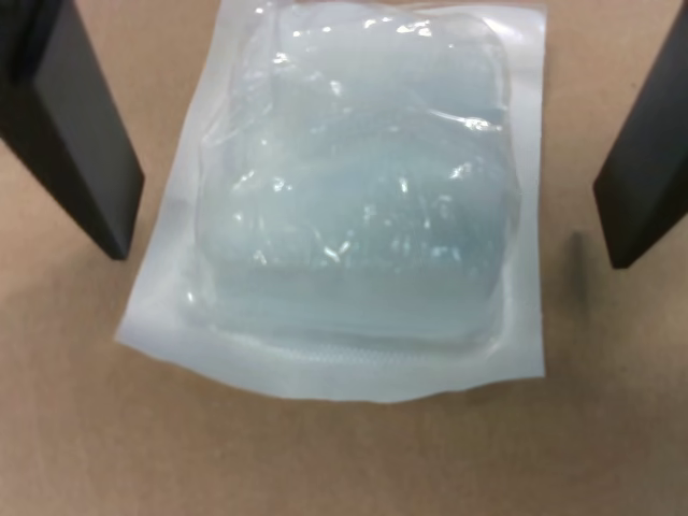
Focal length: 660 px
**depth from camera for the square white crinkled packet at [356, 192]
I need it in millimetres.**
~101 mm

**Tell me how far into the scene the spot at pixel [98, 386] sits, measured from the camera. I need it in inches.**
~4.5 in

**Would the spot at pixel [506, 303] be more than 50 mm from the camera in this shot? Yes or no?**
Yes

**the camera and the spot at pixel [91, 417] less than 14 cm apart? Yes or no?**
Yes

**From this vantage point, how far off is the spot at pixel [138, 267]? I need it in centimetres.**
~12.3 cm

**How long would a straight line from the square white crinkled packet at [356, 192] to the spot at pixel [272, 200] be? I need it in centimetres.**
~1.3 cm

